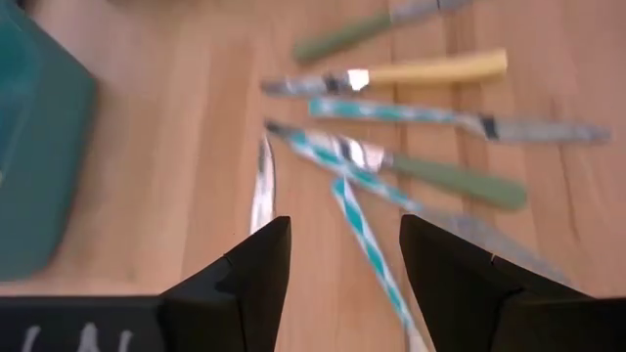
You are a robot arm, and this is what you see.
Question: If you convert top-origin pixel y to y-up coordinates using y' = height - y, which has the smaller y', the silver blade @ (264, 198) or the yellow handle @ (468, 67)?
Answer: The silver blade.

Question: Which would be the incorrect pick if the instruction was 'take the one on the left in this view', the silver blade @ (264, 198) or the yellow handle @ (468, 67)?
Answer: The yellow handle.

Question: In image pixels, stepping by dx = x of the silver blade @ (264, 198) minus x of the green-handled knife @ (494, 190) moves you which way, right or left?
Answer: Left.

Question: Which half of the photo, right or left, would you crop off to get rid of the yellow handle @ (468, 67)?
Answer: Right.

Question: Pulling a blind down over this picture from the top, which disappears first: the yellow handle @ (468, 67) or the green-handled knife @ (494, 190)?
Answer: The yellow handle.

